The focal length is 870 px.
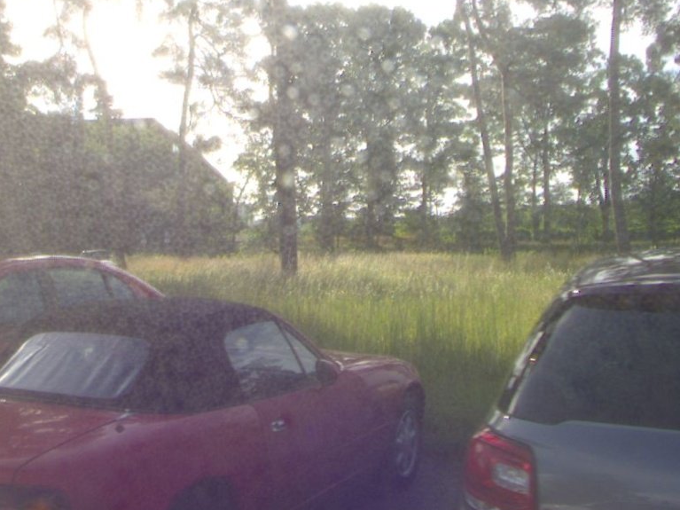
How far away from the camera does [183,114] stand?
5444 centimetres

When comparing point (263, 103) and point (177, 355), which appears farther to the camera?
point (263, 103)

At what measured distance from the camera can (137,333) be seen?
3.86 m

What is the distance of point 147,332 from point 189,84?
53032 millimetres

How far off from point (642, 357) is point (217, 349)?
187 centimetres

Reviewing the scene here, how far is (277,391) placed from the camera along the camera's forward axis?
4586 millimetres

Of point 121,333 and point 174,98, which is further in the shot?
point 174,98

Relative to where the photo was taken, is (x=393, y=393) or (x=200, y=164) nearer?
(x=393, y=393)

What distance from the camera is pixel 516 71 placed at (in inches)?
2210

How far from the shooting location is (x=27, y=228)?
1725 centimetres

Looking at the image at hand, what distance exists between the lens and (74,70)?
1505 centimetres

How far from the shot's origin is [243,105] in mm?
55621

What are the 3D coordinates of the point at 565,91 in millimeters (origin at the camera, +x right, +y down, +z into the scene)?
(13378, -9553, 55598)

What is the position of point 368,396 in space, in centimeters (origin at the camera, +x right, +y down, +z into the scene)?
(14, 73, 476)

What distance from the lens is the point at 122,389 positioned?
14.8 feet

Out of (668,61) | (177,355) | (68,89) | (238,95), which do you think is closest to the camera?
(177,355)

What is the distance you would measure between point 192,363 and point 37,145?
13.8 m

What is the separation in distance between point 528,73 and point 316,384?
53.6m

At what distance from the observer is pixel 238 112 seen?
2186 inches

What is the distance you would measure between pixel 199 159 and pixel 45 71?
4379cm

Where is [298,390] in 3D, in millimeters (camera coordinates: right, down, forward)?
(-226, 670, 4483)

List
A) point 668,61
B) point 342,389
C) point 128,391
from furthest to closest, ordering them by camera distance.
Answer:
point 668,61 > point 128,391 > point 342,389

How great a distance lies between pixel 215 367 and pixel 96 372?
1.90 feet
